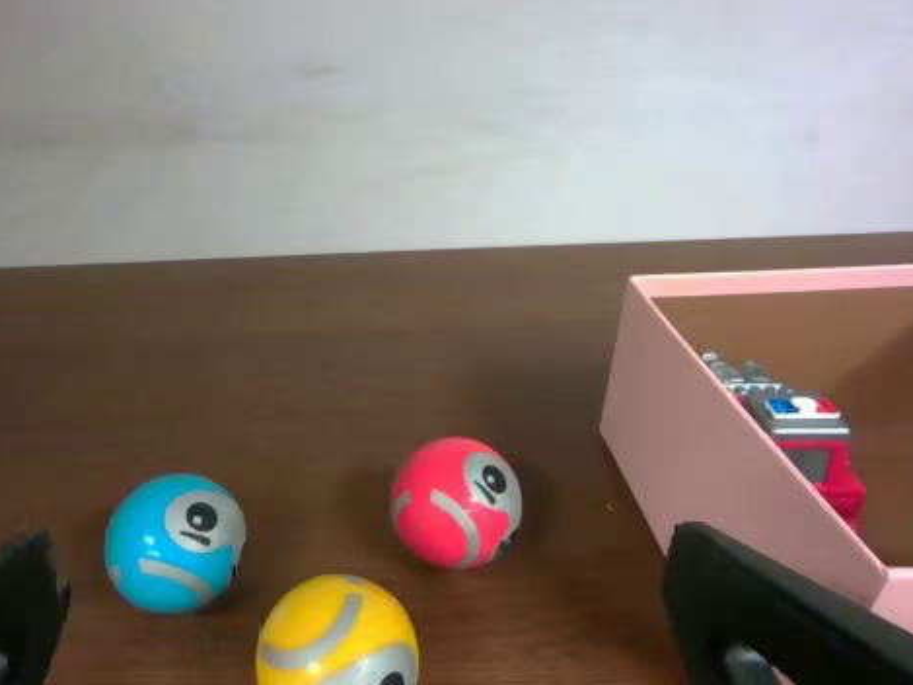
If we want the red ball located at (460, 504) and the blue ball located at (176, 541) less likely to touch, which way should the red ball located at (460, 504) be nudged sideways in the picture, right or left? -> Right.
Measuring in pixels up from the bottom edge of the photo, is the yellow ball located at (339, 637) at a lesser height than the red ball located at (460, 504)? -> Yes.
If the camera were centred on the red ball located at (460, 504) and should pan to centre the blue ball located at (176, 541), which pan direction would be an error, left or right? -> Right.
